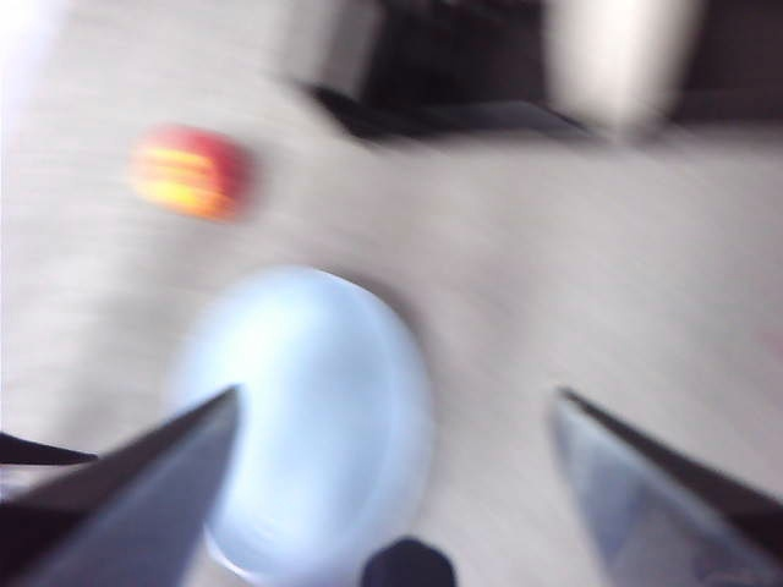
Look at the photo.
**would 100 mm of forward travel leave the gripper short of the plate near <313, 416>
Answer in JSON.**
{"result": true}

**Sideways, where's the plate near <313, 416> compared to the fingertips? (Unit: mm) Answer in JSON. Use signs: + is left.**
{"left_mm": 61}

